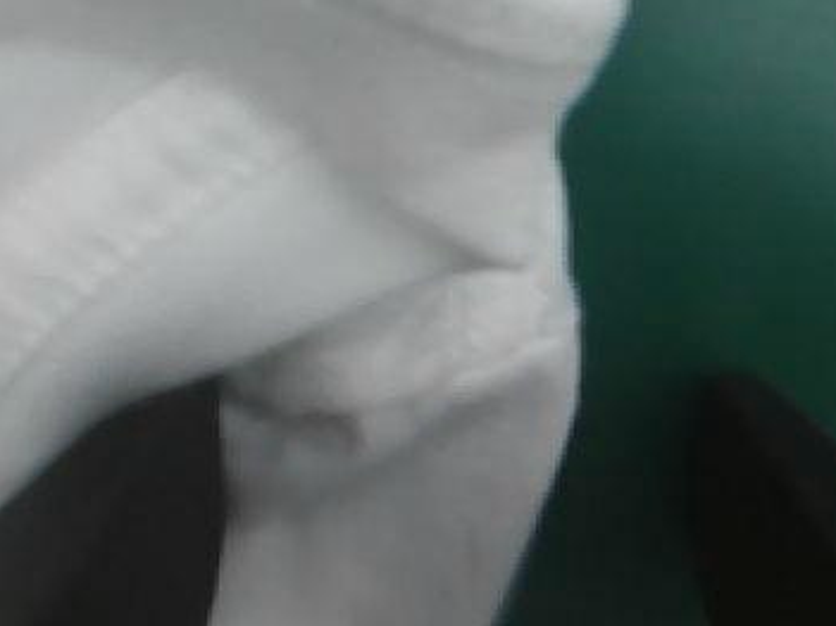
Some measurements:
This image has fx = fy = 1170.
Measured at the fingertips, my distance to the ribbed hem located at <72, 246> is 4.6 centimeters.
